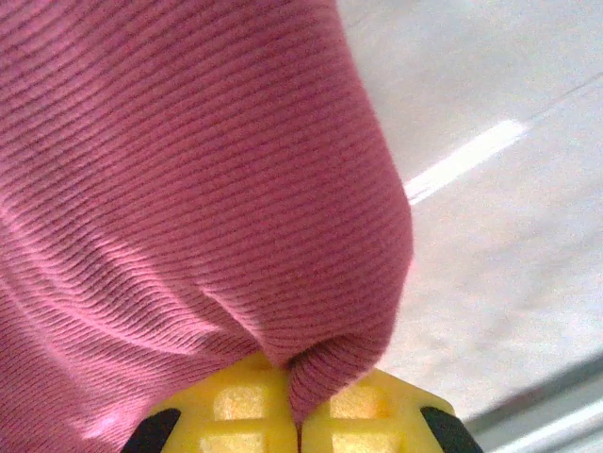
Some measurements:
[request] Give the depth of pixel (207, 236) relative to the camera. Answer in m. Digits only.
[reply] 0.08
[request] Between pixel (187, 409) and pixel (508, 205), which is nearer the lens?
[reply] pixel (187, 409)
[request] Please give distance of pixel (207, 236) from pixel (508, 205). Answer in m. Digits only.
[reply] 0.09
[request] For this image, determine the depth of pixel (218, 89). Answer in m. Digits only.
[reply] 0.07
